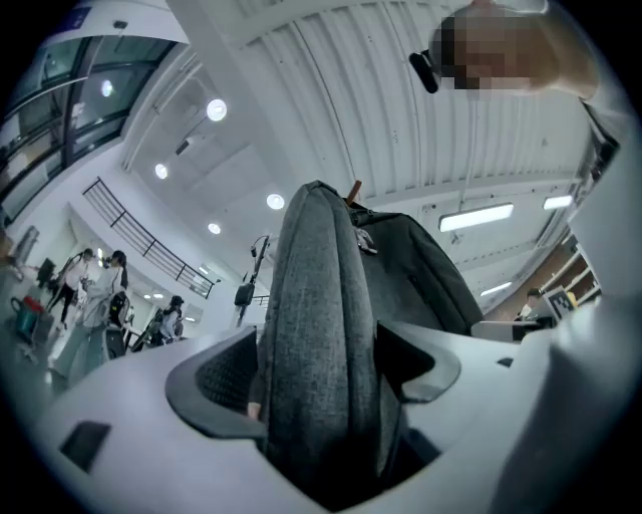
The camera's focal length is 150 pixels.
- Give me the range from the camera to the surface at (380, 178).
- 56.9 inches.
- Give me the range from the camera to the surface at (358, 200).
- 65.2 inches.
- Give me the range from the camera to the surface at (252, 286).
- 24.1 inches.
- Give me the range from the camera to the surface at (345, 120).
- 40.9 inches.
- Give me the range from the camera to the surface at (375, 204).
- 60.7 inches.
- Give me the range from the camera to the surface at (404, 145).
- 44.9 inches.
